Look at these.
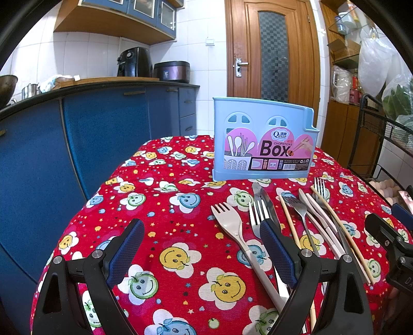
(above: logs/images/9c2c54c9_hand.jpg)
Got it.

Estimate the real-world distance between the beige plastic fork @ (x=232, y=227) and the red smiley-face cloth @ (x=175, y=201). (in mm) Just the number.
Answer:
81
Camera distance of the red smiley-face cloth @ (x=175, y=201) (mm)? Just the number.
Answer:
204
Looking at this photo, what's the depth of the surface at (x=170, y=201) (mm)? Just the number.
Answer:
203
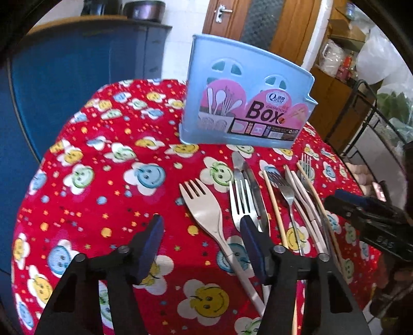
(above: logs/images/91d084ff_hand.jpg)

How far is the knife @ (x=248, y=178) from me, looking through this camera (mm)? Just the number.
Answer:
161
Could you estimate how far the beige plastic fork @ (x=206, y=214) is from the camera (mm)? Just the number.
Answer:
131
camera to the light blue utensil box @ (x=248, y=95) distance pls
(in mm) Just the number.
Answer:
156
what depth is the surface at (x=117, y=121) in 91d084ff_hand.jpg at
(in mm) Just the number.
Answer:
220
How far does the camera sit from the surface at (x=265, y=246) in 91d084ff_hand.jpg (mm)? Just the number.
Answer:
78
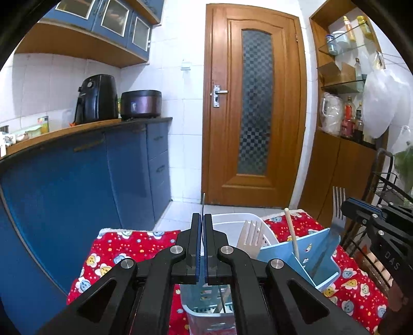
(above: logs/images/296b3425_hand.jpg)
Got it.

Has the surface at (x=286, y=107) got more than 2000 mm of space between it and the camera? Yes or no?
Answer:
No
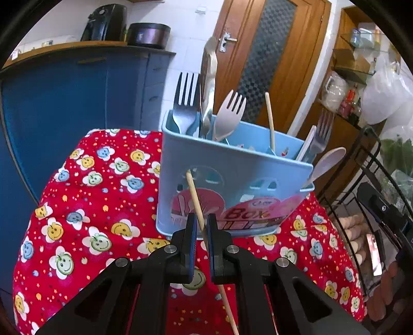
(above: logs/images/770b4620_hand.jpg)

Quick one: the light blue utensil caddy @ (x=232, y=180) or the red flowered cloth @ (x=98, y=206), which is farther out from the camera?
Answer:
red flowered cloth
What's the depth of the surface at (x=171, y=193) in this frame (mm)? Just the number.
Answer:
144
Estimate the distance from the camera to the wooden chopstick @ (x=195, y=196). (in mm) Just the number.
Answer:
123
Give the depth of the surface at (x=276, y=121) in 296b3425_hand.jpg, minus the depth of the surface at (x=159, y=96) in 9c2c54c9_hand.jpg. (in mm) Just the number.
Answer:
333
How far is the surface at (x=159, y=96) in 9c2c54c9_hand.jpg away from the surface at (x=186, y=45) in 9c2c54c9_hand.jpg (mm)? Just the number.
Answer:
865
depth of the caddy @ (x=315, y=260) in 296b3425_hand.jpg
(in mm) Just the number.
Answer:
161
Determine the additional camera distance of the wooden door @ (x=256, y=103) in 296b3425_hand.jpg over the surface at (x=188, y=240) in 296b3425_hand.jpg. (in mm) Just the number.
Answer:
1028
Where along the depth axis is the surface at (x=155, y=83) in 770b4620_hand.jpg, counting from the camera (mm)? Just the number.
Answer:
991
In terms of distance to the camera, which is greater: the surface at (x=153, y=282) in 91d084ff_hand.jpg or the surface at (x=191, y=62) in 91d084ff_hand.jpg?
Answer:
surface at (x=191, y=62) in 91d084ff_hand.jpg
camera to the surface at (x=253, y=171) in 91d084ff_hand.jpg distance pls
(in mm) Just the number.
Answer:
183
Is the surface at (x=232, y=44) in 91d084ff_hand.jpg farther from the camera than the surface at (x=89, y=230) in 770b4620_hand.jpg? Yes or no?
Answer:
No
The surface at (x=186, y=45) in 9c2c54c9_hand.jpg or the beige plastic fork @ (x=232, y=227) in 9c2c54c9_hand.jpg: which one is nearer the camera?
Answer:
beige plastic fork @ (x=232, y=227) in 9c2c54c9_hand.jpg
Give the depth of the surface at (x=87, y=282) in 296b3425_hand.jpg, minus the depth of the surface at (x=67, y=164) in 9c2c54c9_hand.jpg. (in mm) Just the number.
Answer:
-186
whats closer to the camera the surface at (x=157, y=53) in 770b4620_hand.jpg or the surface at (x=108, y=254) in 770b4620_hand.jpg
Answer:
surface at (x=108, y=254) in 770b4620_hand.jpg
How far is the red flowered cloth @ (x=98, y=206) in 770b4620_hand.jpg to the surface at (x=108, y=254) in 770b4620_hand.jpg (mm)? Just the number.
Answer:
80
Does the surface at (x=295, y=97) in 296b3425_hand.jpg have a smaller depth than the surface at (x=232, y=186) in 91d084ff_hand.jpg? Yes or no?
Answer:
No
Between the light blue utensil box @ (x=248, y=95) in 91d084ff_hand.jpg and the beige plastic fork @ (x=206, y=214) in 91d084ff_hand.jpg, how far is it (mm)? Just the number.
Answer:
133
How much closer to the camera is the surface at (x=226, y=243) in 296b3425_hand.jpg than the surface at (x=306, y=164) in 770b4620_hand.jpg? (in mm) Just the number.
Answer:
44
